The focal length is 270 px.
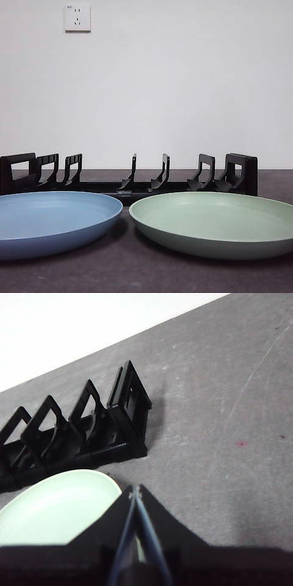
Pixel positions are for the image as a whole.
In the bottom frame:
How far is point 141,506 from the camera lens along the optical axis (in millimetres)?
104

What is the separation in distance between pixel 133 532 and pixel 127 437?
0.217 meters

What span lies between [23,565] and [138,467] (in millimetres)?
276

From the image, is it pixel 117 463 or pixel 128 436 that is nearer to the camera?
pixel 128 436

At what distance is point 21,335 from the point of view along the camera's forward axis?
78.2 cm

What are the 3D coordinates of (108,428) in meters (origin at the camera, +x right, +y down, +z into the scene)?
(-0.057, -0.017, 0.408)

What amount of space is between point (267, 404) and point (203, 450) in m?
0.091

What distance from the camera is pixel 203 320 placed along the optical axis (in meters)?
0.610

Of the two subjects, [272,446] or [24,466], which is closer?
[272,446]

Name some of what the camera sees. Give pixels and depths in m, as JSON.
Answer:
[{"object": "green plate", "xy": [52, 510], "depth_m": 0.322}]

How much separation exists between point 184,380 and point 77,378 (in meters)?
0.330

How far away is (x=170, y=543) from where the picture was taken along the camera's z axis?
79 mm

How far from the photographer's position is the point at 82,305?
722 mm

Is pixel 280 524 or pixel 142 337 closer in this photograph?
pixel 280 524

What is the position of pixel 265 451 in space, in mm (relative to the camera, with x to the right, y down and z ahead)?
(113, 11, 267)

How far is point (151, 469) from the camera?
1.038 ft

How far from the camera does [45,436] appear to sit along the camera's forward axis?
1.324ft

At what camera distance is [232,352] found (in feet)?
1.453
